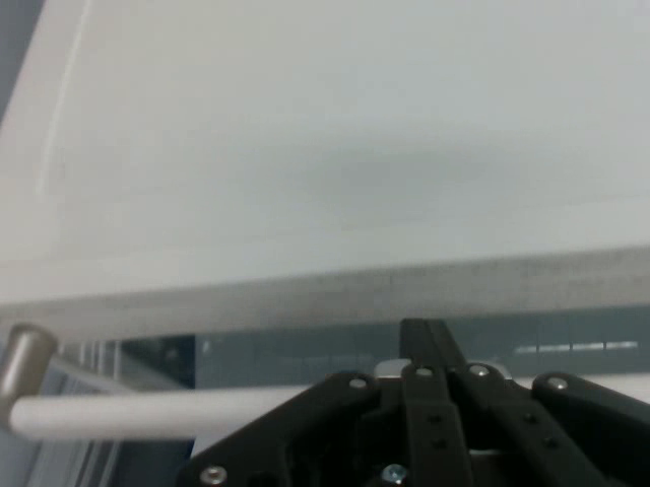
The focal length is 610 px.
> Camera-to-spot at pixel (x=257, y=454) range?
10.4 cm
> what is distance of the spot at pixel (x=242, y=461) to the camera
10.2 cm
> From the spot at pixel (x=242, y=461), how far is the spot at pixel (x=257, y=454)?
0.3 cm
